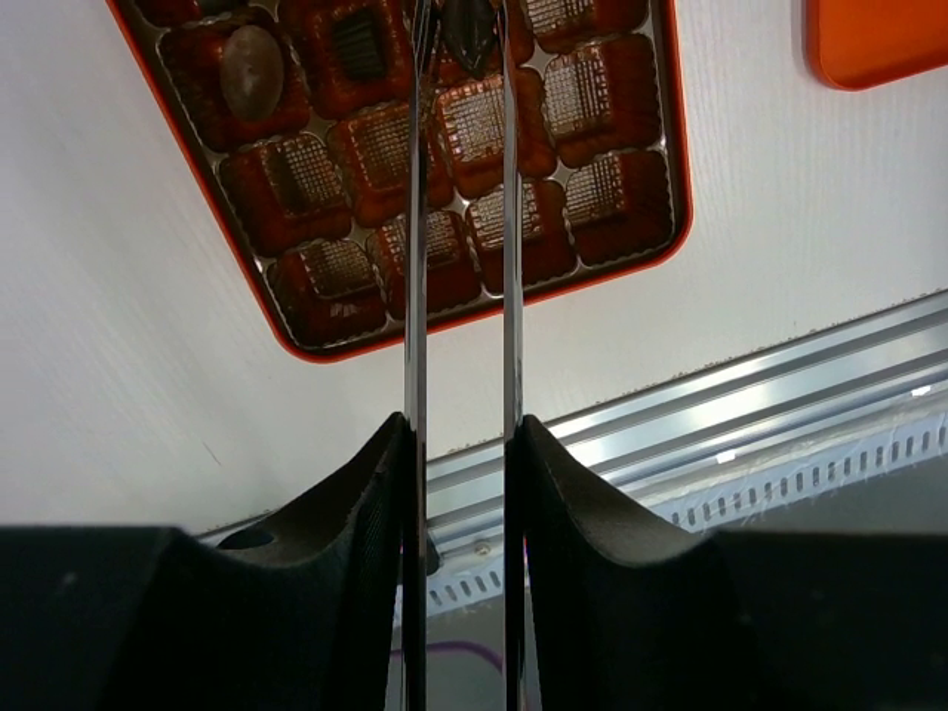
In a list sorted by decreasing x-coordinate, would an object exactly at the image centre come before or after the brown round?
before

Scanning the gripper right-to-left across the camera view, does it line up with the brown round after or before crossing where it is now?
after

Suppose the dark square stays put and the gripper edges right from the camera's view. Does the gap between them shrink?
no

